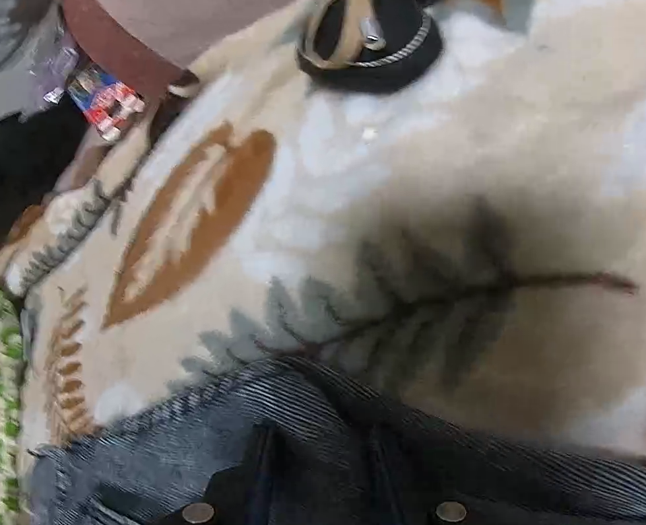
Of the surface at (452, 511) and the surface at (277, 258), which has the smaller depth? The surface at (452, 511)
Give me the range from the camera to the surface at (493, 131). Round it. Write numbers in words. Thirteen centimetres
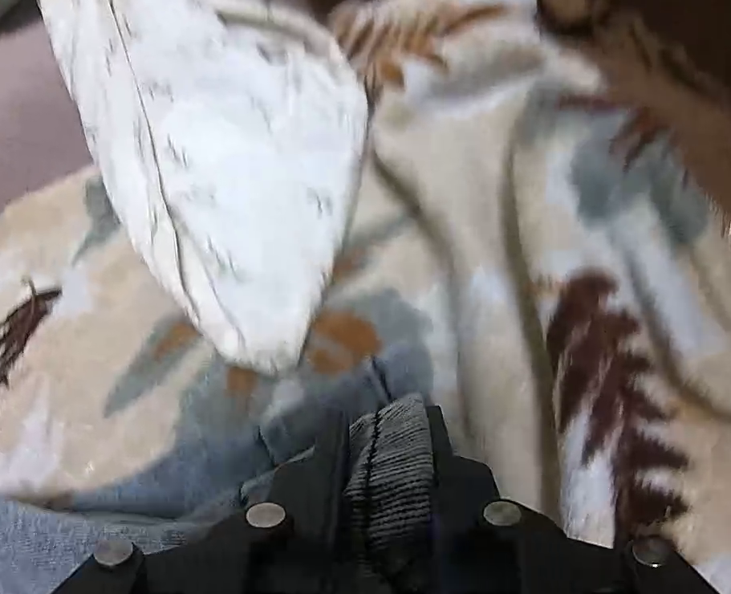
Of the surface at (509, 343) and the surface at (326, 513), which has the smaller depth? The surface at (326, 513)
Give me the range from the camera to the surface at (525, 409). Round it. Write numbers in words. Sixteen centimetres
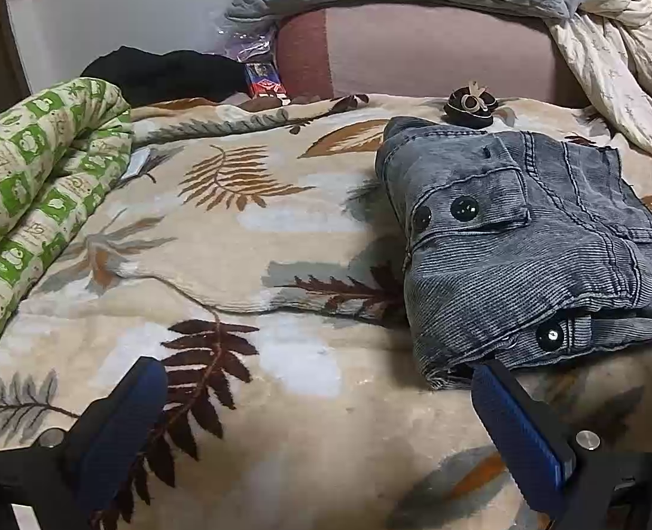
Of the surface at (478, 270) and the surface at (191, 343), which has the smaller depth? The surface at (478, 270)
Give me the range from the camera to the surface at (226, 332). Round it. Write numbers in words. Twenty-two centimetres
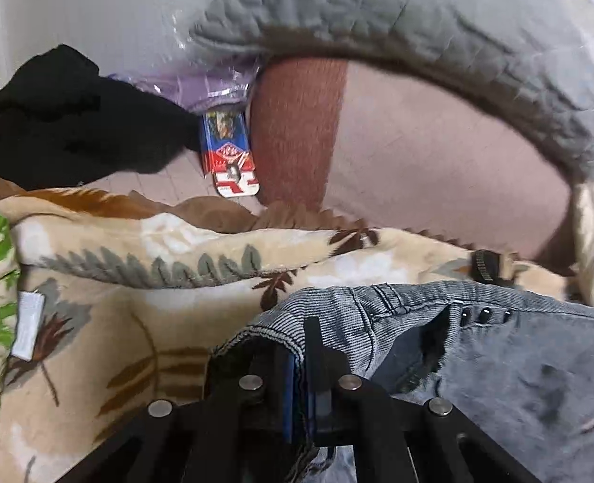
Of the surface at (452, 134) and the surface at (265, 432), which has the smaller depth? The surface at (265, 432)
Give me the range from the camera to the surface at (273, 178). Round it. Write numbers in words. Thirty-four centimetres
